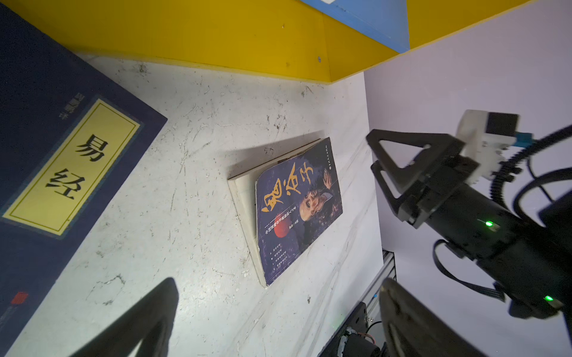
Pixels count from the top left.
Starting above the yellow label located at 46,206, does the gripper need to move right in the image to reach the dark illustrated book located at 287,196? yes
Dragging the yellow label located at 46,206 to the right in the image: toward the centre or away from the centre? toward the centre
If the camera moved only as far as the dark illustrated book located at 287,196 is away, would it still fall short of the yellow label located at 46,206? no
Which of the yellow label located at 46,206 or the dark illustrated book located at 287,196 could the wrist camera touch with a longer straight move? the dark illustrated book
